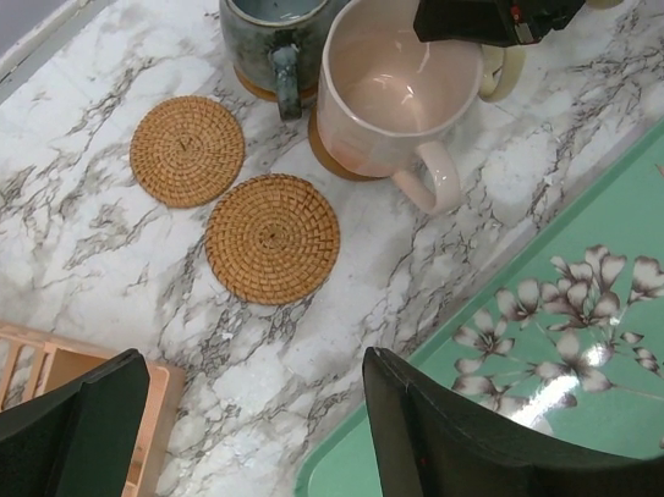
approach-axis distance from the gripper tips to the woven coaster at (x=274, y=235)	20.4 cm
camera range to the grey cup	32.1 cm
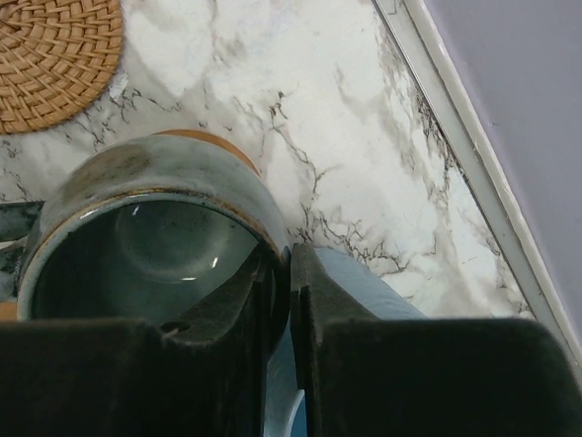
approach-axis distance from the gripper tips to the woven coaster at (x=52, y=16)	9.0 cm
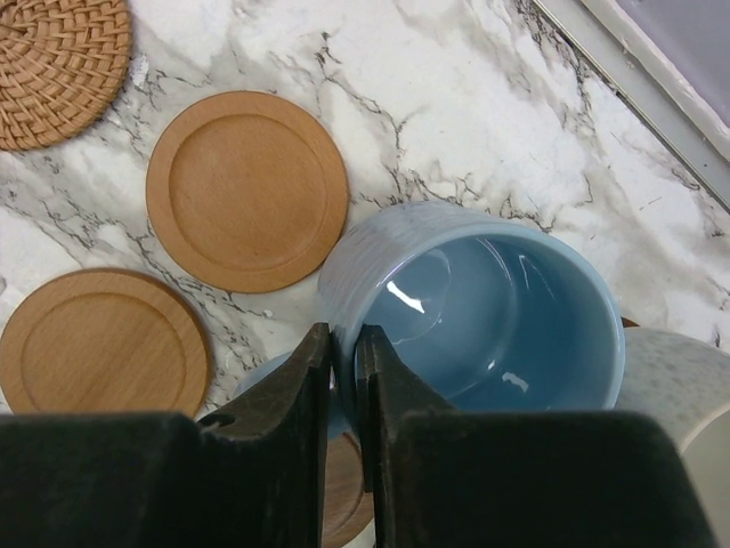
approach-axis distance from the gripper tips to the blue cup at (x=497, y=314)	3.9 cm
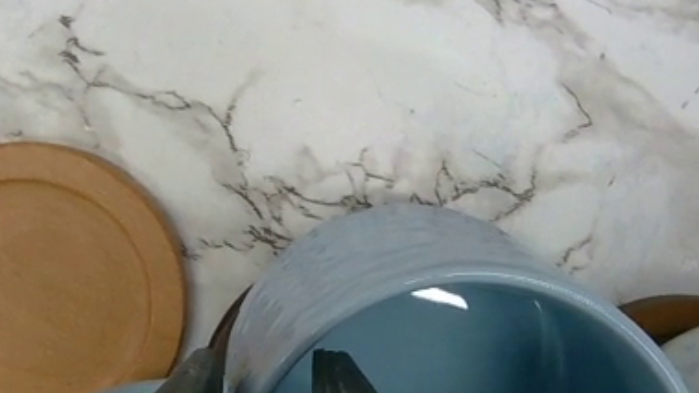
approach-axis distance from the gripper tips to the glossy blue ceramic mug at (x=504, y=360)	2.7 cm
